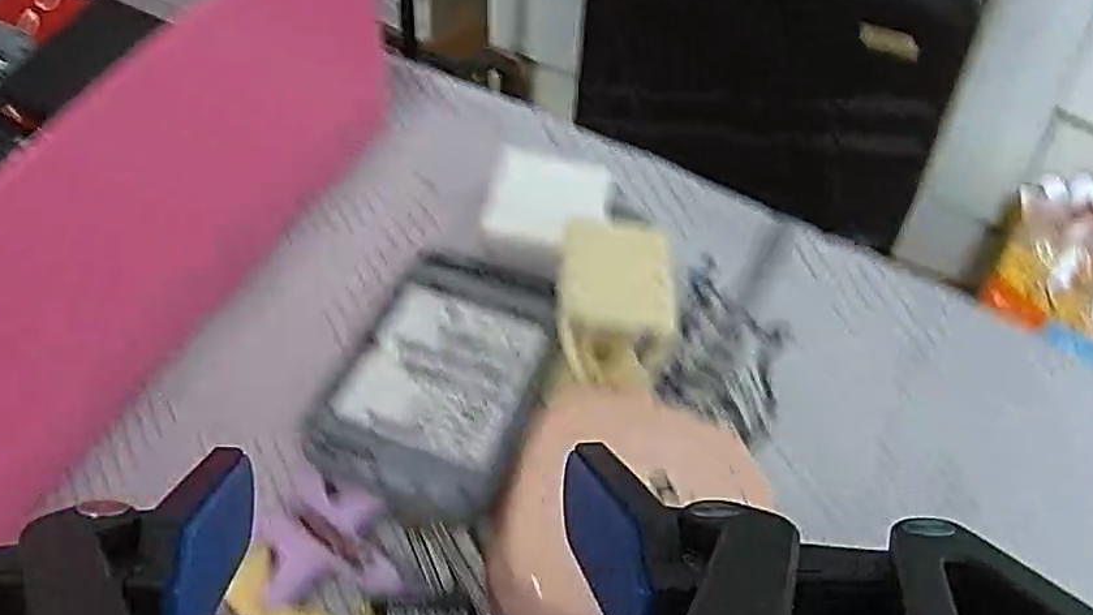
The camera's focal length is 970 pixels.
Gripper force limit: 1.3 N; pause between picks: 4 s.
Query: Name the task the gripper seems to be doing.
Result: Picking up or sorting small items
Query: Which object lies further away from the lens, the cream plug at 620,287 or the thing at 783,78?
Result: The thing at 783,78
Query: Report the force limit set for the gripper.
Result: The gripper force limit is 1.3 N.
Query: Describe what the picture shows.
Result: A blurry view past a gripper's jaws shows a pale table with a pink panel, a grey labelled box, a white block, a cream plug-like object, a rounded peach object and a purple item.
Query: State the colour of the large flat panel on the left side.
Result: Bright pink
